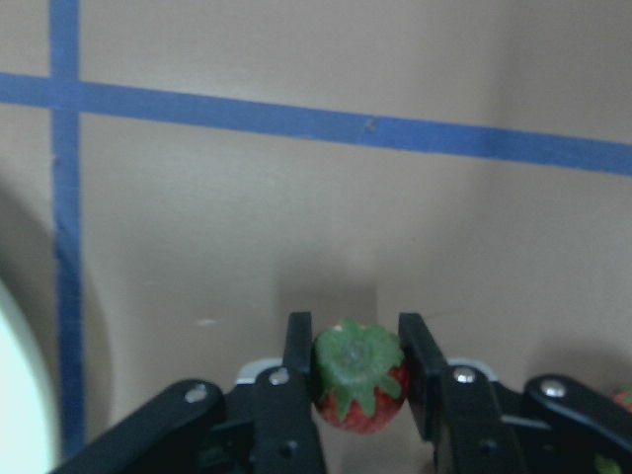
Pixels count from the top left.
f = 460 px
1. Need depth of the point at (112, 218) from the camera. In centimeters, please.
Roughly 15.7 centimetres.
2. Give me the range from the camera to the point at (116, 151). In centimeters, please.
Around 15.2 centimetres.
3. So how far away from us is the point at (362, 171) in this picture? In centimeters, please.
It's about 15.1 centimetres away.
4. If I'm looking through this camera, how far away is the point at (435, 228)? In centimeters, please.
15.5 centimetres or so.
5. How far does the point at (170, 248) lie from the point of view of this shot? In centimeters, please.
Somewhere near 15.9 centimetres.
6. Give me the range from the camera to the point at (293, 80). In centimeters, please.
Approximately 14.6 centimetres.
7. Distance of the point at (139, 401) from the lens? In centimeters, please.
It's roughly 17.2 centimetres from the lens.
